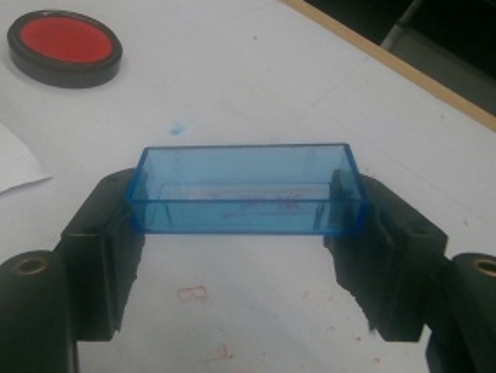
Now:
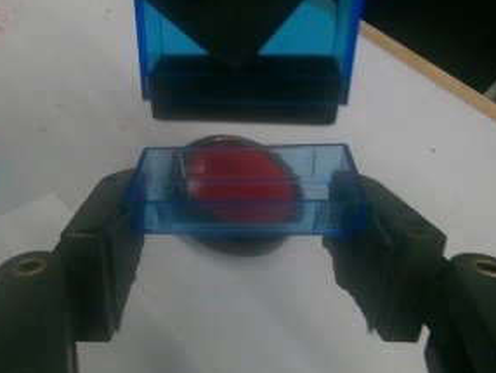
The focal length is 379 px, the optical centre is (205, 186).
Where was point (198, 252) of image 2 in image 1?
[32, 84]
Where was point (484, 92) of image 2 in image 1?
[381, 44]
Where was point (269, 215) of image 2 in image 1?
moved
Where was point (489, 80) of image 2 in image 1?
[384, 32]
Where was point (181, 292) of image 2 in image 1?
[13, 105]
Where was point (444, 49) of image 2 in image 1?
[346, 6]
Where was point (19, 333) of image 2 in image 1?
on the gripper
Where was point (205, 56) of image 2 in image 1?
out of view
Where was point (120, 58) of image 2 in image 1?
out of view
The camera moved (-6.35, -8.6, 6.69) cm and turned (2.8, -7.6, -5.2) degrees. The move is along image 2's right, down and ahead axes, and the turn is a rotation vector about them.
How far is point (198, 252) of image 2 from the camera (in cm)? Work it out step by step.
Same point in image 1: (32, 84)
Lens distortion: small
With the camera's turn undone = (32, 84) rotated by (-2.8, 7.6, 5.2) degrees = (100, 96)
Disparity in y = 96 − 252 = -156 px
Pixels from centre = 96 − 186 = -90 px
Depth = (focal length × move down − pixels from centre × move ahead) ÷ disparity = (379 × (-8.6) − (-90) × 6.69) ÷ (-156) = (-3259.4 − (-602.1)) ÷ (-156) = -2657.3 ÷ (-156) = 17.0 cm
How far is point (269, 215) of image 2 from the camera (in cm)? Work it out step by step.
Same point in image 1: it moved, so can't triangulate
Estimated depth ≈ 7.9 cm
